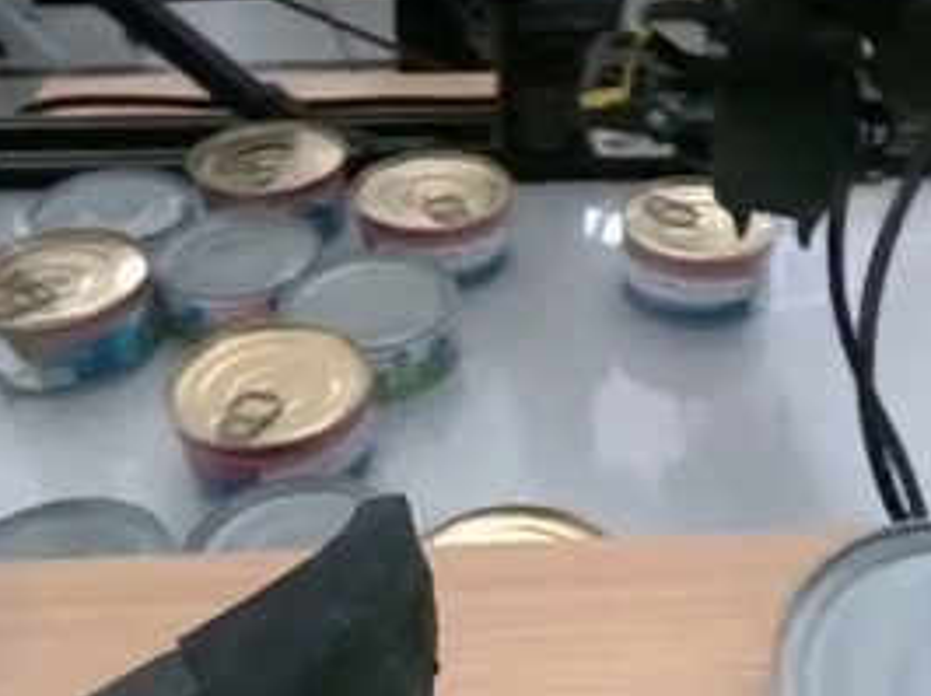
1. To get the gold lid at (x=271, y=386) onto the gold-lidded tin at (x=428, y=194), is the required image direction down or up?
Up
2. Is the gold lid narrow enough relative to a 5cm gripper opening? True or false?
False
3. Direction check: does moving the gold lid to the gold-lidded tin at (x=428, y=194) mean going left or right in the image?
Right
